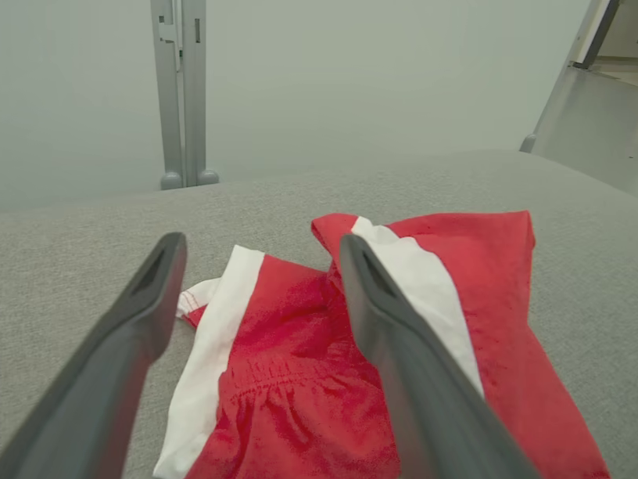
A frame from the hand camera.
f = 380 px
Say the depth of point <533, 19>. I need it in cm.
about 88.7 cm
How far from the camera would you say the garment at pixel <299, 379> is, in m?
about 0.183 m
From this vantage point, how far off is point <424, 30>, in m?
about 0.760 m
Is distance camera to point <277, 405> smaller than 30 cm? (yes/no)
yes
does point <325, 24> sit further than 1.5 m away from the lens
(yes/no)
no
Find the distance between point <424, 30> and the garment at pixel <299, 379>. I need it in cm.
about 77.3 cm
